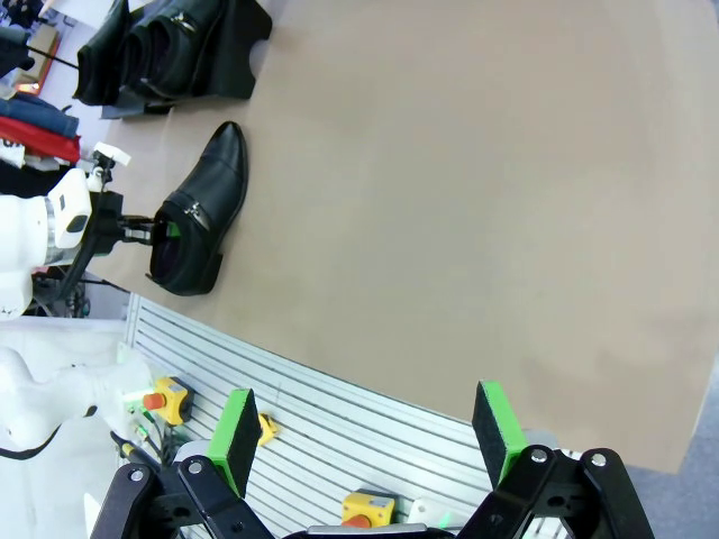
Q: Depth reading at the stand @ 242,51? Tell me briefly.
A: It's about 22.1 inches away.
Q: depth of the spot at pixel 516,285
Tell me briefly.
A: 16.1 inches, roughly.
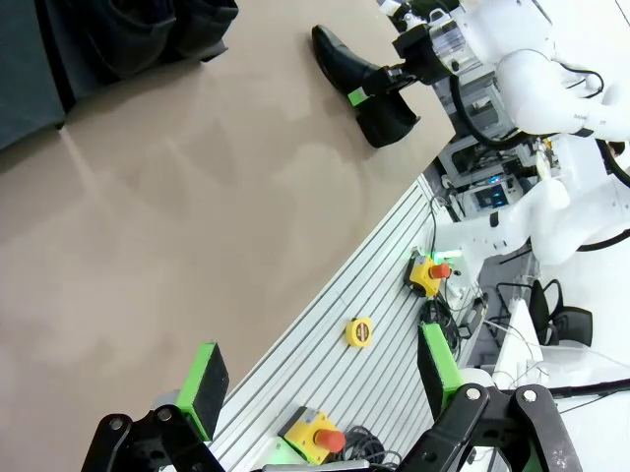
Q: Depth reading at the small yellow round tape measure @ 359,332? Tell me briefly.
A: It's about 28.0 inches away.
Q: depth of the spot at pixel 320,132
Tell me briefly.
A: 22.9 inches, roughly.
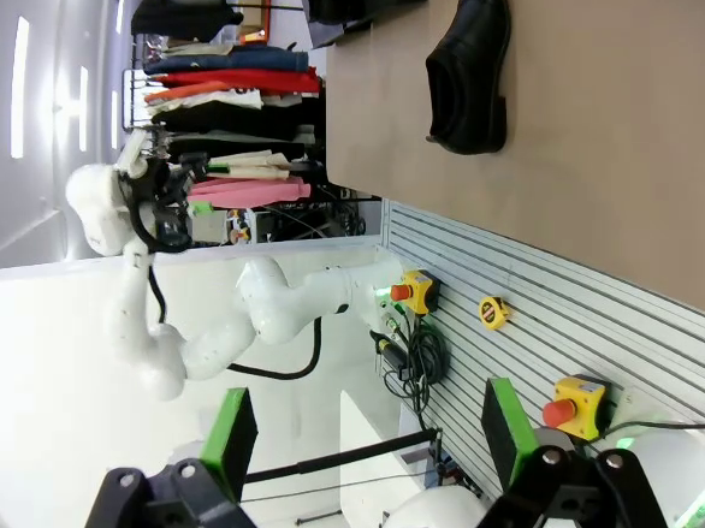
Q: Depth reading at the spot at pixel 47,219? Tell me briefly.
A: It's about 154.5 inches away.
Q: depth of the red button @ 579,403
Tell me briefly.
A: 21.4 inches, roughly.
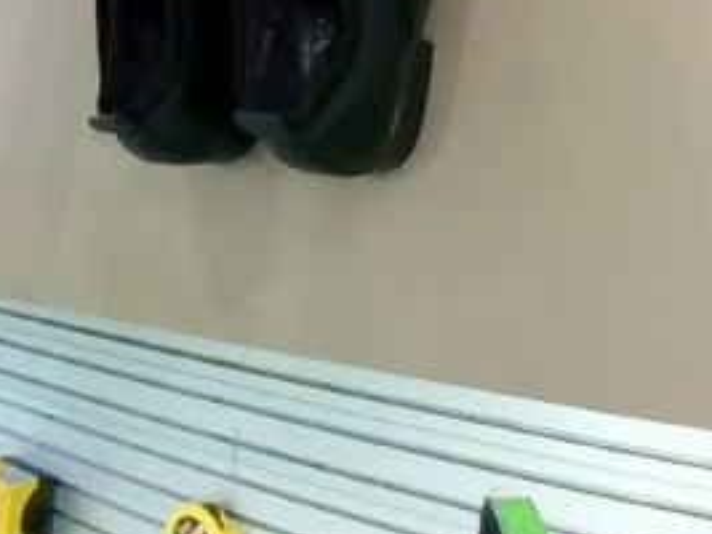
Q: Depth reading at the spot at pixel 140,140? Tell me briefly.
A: It's about 20.2 inches away.
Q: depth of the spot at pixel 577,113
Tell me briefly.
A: 18.2 inches, roughly.
